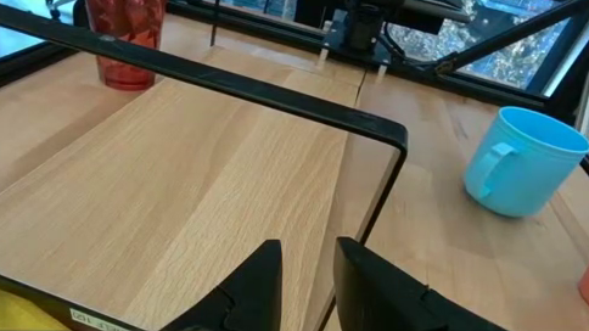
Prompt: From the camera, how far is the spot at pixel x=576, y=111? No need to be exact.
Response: about 68 cm

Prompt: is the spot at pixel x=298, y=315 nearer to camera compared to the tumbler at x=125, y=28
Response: yep

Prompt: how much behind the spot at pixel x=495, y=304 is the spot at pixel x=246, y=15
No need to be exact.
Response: about 45 cm

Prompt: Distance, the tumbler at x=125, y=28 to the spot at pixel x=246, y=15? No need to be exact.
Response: about 36 cm

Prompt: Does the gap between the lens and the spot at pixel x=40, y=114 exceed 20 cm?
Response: yep

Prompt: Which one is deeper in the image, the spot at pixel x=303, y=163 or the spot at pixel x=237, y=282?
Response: the spot at pixel x=303, y=163

